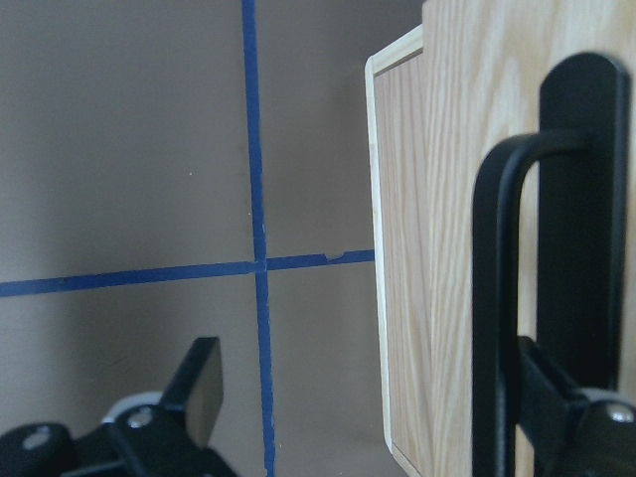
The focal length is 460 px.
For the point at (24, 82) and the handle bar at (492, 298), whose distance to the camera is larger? point at (24, 82)
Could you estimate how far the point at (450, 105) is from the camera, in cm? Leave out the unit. 23.0
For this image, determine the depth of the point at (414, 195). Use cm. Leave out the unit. 32.0
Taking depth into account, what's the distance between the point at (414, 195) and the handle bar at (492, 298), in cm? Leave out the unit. 19.5
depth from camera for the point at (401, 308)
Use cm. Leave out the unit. 35.8
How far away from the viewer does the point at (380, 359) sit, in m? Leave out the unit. 0.402
